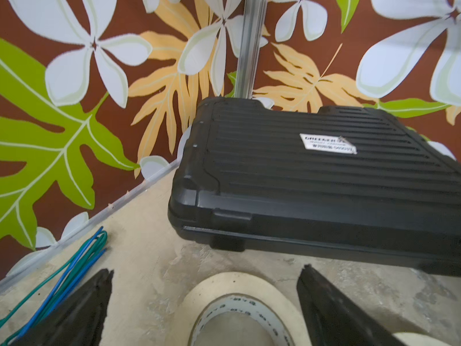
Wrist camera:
How far in the gripper's pointing direction does the tape roll at <229, 292> lie beyond the fingertips? Give it in centimetres. Round it.
Something like 4 centimeters.
Does the tape roll at <229, 292> lie on the left-hand or right-hand side of the gripper?
I'd say right.
vertical gripper-frame offset to the tape roll at <229, 292>? Give it in centimetres. Round it.
A correction of 7 centimeters down.
